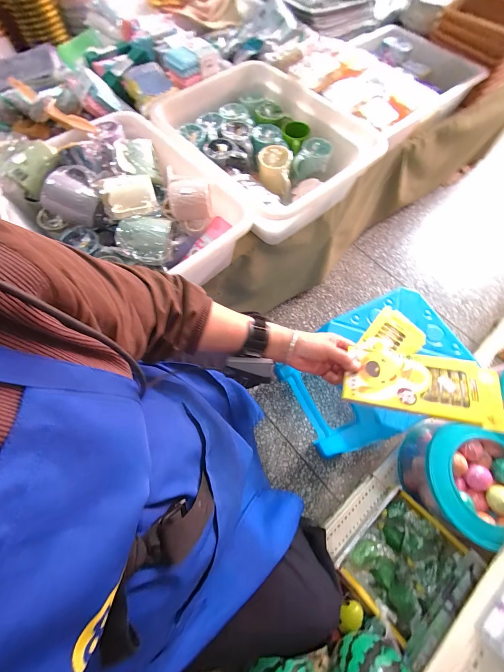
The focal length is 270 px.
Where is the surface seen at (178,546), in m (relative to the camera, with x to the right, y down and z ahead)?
(-0.066, 0.187, 0.251)

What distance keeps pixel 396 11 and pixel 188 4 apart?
0.825m

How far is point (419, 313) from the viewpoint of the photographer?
2.255ft

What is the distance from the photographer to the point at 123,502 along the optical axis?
0.184 metres

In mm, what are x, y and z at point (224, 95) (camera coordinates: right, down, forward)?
(-84, -734, 807)

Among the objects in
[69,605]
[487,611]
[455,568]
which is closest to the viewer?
[69,605]

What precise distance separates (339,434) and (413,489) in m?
0.250

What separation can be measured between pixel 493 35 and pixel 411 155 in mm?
425

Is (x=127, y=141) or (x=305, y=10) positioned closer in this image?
(x=127, y=141)

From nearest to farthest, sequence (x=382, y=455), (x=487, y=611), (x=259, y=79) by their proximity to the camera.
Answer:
1. (x=487, y=611)
2. (x=259, y=79)
3. (x=382, y=455)

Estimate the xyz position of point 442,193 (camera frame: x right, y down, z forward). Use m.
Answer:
(1.027, -0.774, 1.462)

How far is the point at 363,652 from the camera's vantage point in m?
0.572

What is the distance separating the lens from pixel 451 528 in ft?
2.388

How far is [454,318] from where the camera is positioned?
1230 millimetres

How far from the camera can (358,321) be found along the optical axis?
675mm

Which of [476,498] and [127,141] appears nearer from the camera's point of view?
[127,141]

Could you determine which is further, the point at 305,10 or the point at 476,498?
the point at 305,10

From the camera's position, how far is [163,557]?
24.5cm

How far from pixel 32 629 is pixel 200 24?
1644 mm

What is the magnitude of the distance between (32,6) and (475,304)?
269.5 cm

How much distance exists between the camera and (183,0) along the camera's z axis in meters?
1.034

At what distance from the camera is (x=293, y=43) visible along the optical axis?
2.838ft

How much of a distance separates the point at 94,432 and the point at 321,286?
117.6cm
